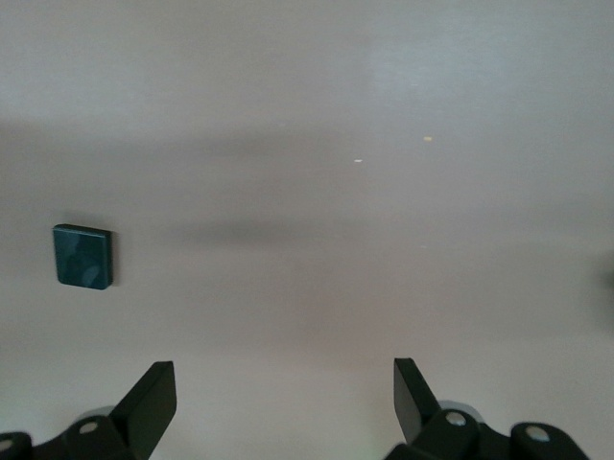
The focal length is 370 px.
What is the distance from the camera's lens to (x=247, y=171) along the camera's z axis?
0.452m

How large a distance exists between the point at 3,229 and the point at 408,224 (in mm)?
545

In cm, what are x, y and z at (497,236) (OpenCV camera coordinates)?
(23.1, 0.6, 45.4)

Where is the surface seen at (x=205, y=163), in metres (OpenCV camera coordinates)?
(-0.127, -0.083, 0.453)

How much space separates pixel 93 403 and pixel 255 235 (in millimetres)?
411

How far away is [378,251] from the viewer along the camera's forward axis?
1.551ft

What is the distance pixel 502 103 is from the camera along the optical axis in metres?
0.405

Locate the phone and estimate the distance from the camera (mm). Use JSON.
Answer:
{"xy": [83, 256], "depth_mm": 490}

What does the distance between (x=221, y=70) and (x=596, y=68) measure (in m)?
0.402

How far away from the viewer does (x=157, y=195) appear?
47.2 centimetres

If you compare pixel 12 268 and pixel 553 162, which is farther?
pixel 12 268

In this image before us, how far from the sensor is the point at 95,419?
0.347 ft

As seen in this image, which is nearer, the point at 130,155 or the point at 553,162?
the point at 553,162

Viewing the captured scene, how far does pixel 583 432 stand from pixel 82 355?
0.760 meters

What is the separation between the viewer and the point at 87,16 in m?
0.410

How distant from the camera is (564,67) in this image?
389 millimetres

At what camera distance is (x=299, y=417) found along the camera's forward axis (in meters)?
0.572

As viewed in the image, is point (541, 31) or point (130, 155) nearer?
point (541, 31)
